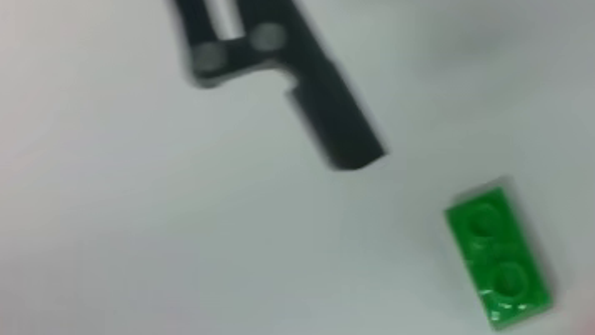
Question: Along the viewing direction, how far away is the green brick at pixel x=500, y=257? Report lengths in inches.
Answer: I'd say 9.6 inches.

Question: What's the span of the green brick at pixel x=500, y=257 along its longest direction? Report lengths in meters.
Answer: It measures roughly 0.033 meters.

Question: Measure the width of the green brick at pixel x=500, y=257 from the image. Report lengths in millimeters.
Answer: Roughly 15 millimeters.

